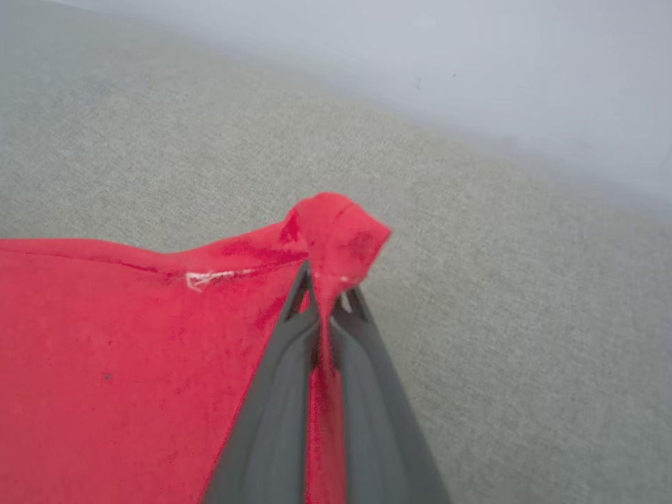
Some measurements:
Please tell me the depth of the point at (411, 39) as seen from the camera. Answer in centimetres. Don't use digits.
Thirty-nine centimetres.
What is the Euclidean distance between the point at (126, 95) and the point at (645, 463)? Answer in centimetres. Don't use digits.
Forty-five centimetres.
the point at (126, 95) further from lens than the point at (645, 463)
Yes.
